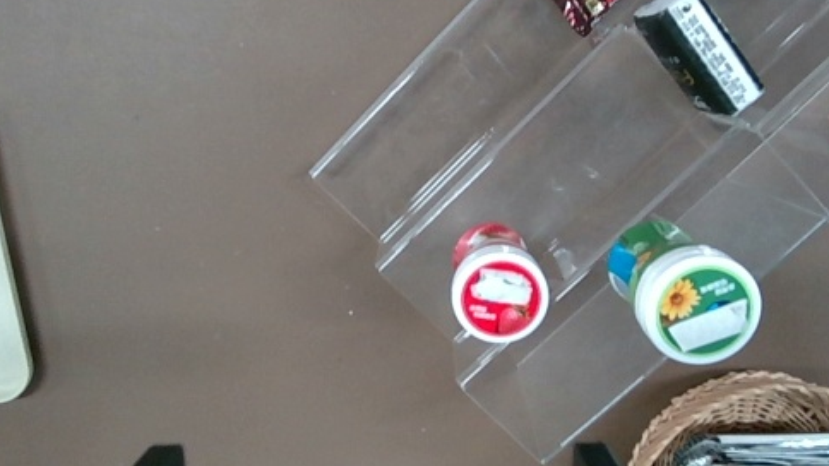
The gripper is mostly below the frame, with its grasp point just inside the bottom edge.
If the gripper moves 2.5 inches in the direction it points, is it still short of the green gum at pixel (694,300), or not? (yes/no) yes
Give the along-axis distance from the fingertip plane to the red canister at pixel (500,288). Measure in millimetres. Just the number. 216
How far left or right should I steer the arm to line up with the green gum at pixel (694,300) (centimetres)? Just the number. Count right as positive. 13.4
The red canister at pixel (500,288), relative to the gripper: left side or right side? right
